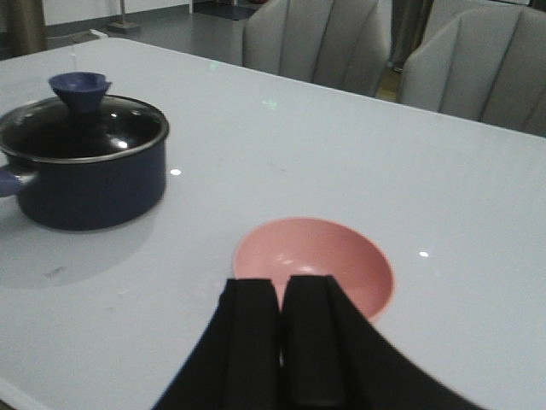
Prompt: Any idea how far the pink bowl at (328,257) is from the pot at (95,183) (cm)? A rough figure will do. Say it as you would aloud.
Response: Twenty-four centimetres.

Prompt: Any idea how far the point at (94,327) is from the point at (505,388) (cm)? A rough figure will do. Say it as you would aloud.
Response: Thirty-four centimetres.

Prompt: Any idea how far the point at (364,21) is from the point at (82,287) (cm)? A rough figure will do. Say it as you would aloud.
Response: One hundred eighteen centimetres.

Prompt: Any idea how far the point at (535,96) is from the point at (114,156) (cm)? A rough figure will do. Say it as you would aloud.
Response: One hundred fifteen centimetres.

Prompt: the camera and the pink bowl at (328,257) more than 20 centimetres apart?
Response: Yes.

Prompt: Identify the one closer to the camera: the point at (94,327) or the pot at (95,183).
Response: The point at (94,327).

